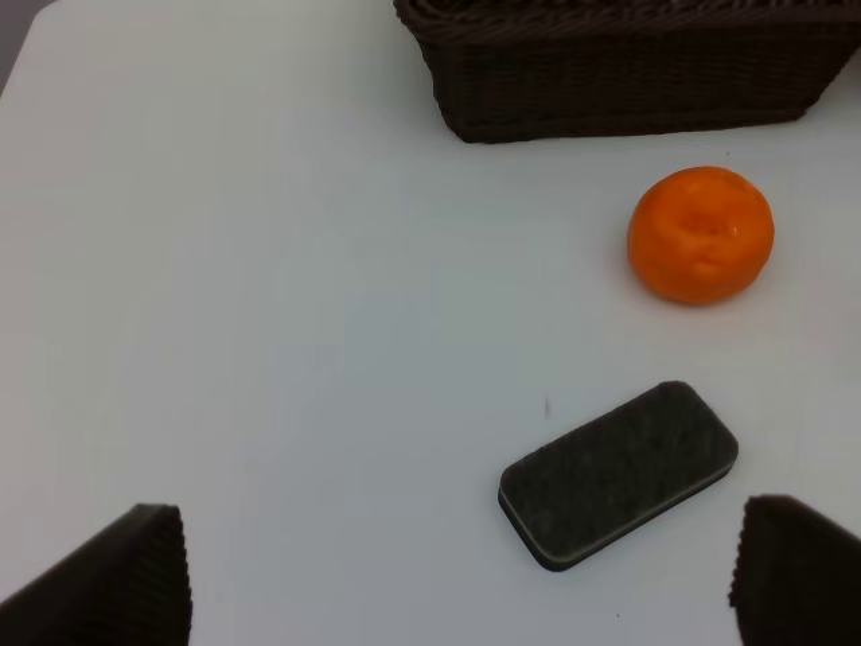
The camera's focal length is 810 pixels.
Report the longest visible dimension of the eraser.
approximately 11.3 cm
Grasp planning: width of the eraser?
approximately 5.2 cm
How far away does the eraser sit from the point where this was shot?
approximately 37.8 cm
